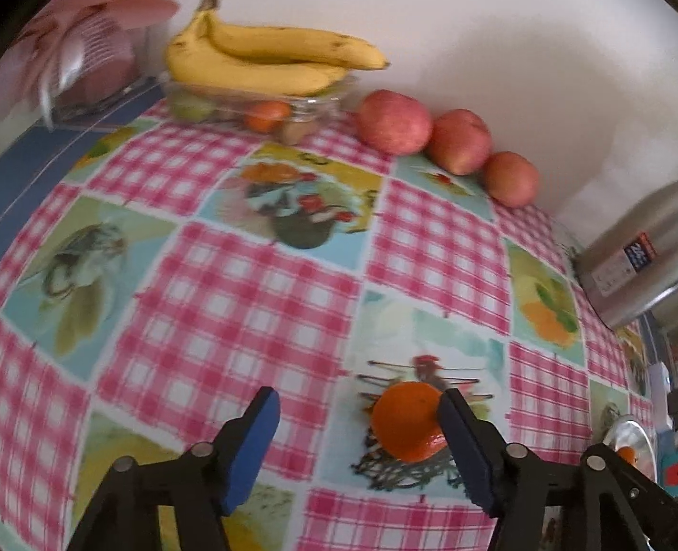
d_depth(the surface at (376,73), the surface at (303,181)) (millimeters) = 65
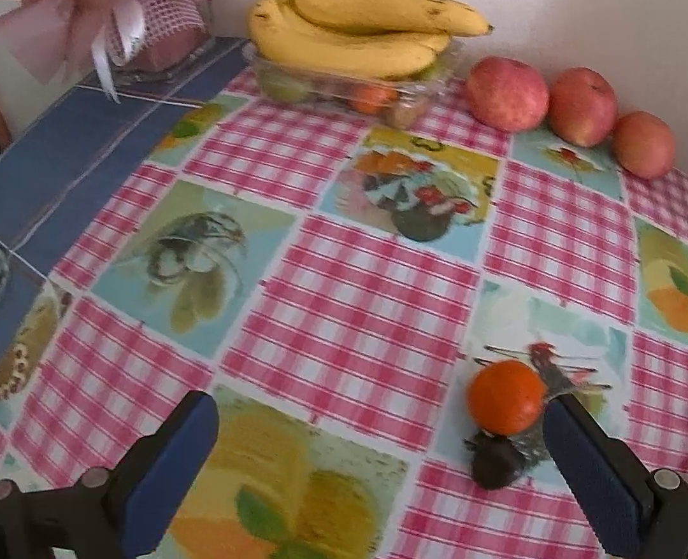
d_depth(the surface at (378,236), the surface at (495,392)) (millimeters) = 84
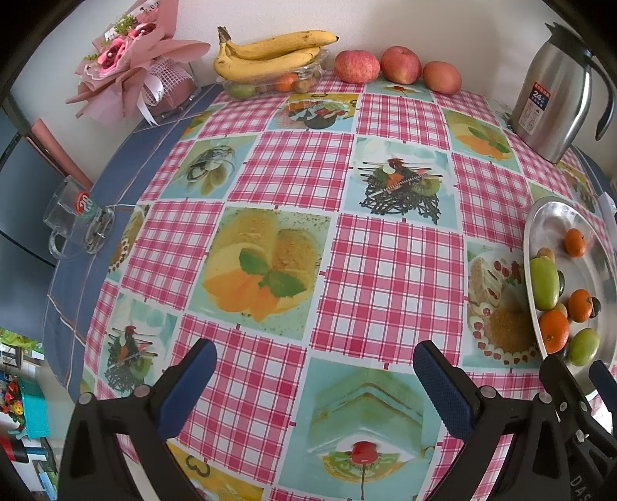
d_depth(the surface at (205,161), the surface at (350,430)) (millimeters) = 128
